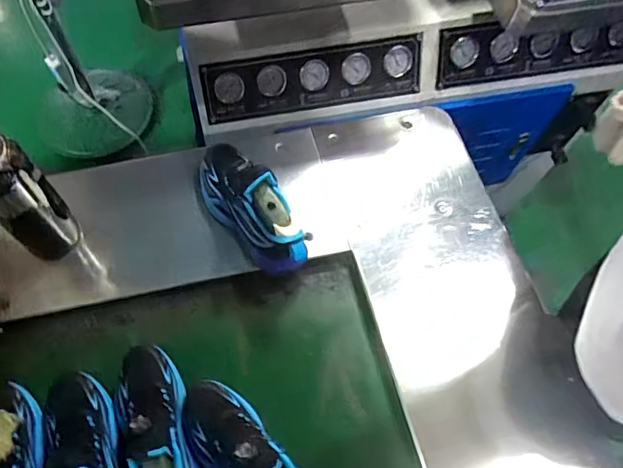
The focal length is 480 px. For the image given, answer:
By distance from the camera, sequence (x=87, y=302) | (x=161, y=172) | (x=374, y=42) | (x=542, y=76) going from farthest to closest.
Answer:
1. (x=542, y=76)
2. (x=374, y=42)
3. (x=161, y=172)
4. (x=87, y=302)

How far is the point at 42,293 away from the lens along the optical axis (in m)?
0.656

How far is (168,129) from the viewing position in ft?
5.598

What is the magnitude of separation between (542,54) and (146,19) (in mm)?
768

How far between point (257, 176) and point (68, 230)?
332 mm

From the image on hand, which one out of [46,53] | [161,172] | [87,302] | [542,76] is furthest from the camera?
[46,53]

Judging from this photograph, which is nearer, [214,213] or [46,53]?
[214,213]

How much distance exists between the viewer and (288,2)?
26.39 inches

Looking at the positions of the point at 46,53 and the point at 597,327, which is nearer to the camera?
the point at 597,327

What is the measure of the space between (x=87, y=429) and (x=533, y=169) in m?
1.246

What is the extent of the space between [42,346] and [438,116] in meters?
0.769

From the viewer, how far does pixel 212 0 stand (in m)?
0.629

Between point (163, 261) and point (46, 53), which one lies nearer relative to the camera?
point (163, 261)

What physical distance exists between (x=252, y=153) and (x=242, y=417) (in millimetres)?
423

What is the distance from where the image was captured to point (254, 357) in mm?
670

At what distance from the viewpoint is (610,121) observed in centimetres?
68.3

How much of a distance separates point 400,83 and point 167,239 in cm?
56.0

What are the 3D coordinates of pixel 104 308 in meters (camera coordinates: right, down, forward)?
(-0.310, 0.112, 0.671)

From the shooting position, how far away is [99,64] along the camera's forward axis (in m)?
2.339

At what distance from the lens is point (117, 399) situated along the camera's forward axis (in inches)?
23.39

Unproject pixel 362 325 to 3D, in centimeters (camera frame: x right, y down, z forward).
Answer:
(7.2, 14.0, 71.7)

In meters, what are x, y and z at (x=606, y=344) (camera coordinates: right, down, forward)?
(0.309, 0.120, 0.534)

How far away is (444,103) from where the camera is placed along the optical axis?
0.979 metres
